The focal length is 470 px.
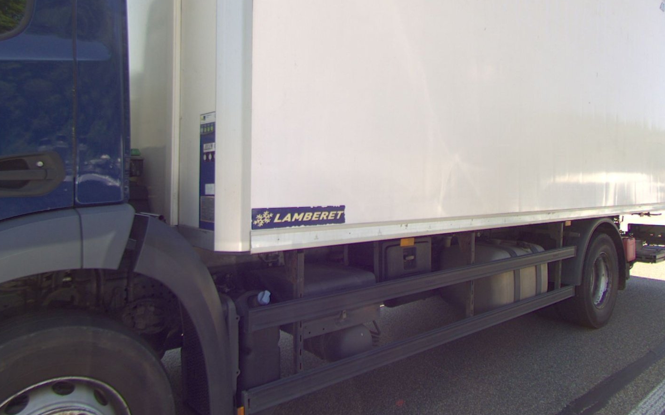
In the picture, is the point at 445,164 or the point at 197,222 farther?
the point at 445,164

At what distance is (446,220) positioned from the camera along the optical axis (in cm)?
303

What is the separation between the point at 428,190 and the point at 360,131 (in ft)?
2.27

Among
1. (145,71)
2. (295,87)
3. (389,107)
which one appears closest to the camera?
(145,71)

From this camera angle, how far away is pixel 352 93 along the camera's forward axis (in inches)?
99.9

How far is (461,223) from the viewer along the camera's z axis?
10.3 ft

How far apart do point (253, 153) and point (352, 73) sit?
761 mm

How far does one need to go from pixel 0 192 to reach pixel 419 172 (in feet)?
7.09

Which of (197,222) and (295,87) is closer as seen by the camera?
(295,87)

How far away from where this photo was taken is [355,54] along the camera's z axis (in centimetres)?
253

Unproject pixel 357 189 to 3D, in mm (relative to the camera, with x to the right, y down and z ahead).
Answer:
(139, -100, 2594)

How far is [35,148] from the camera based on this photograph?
65.6 inches

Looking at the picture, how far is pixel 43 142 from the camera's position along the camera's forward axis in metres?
1.69

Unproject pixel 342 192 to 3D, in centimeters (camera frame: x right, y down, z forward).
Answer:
(5, -8, 251)

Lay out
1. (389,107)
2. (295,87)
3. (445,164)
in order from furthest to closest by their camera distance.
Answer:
(445,164), (389,107), (295,87)

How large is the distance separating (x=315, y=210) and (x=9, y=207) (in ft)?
4.21

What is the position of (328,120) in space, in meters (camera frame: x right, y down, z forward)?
(-0.02, -0.44, 2.45)

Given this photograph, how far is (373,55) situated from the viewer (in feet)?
8.54

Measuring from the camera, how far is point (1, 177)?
5.28ft

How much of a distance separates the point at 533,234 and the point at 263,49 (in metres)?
3.99

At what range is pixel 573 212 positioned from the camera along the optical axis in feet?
14.9

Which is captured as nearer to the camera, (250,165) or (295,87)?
(250,165)

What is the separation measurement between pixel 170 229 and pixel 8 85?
128 centimetres
